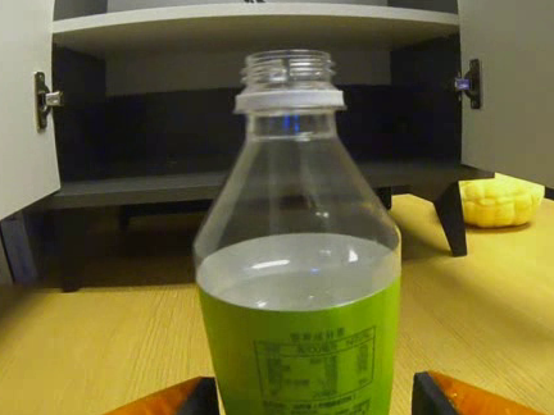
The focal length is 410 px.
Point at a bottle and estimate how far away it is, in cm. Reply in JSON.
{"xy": [298, 325], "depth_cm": 10.0}
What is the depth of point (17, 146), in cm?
28.6
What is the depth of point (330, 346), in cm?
10.2
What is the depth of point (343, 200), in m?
0.112
